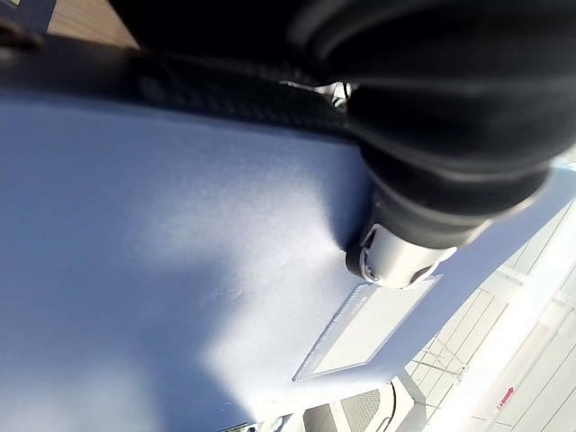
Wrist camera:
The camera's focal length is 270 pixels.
Relative to the camera, pixel column 112, row 392 is deeper than pixel column 229, row 232 by 0.031 m.
Looking through the camera, pixel column 116, row 328 is about 0.086 m away.
The camera's distance to pixel column 110, row 405 is greater than its distance to pixel column 316, row 238 by 0.022 m.
